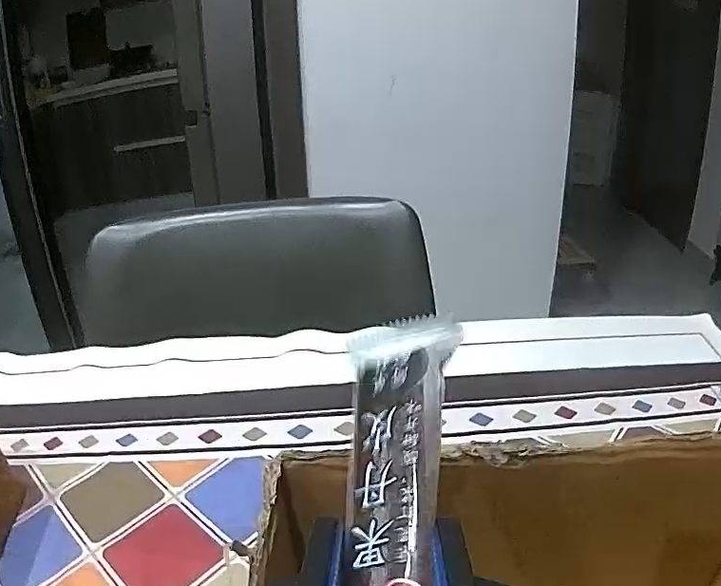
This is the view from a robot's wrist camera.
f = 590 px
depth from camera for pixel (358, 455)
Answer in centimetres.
roughly 12.3cm
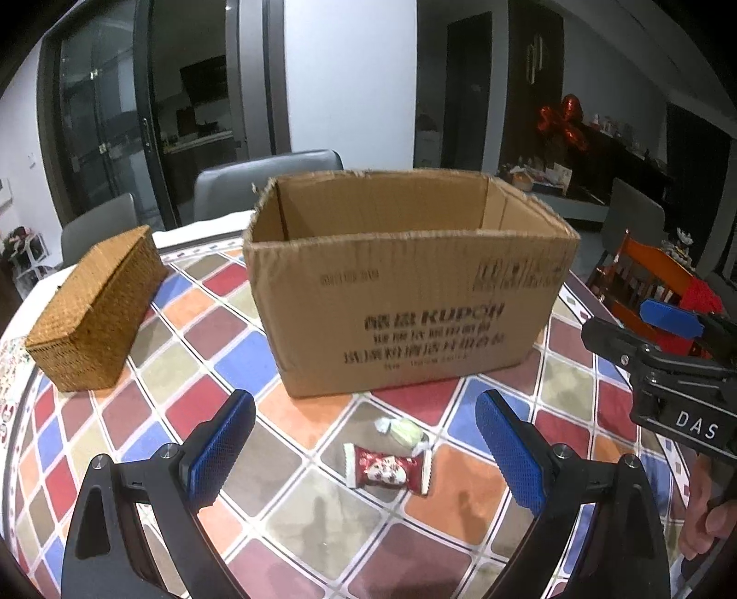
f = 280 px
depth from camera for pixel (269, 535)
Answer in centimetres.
roughly 15.1cm
